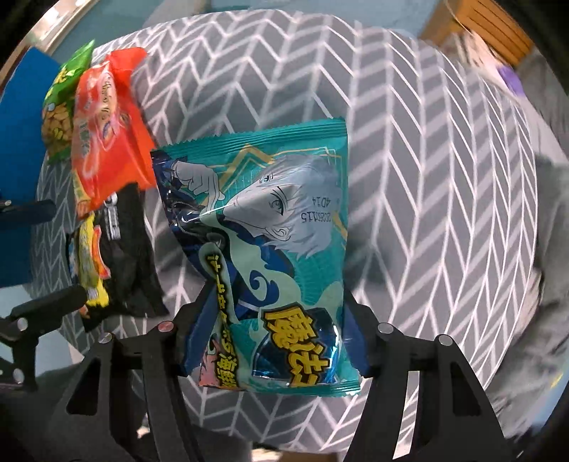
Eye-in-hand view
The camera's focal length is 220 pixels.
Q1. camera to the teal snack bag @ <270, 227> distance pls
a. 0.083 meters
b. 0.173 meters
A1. a.

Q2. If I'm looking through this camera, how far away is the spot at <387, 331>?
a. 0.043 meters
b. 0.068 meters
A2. b.

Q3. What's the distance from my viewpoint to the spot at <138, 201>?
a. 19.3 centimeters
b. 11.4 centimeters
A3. b.

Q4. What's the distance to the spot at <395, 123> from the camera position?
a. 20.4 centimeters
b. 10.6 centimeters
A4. b.

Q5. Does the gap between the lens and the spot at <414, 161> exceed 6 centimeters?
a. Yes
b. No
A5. a.

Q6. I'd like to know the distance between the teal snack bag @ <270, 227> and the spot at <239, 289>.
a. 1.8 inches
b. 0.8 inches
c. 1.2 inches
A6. c.

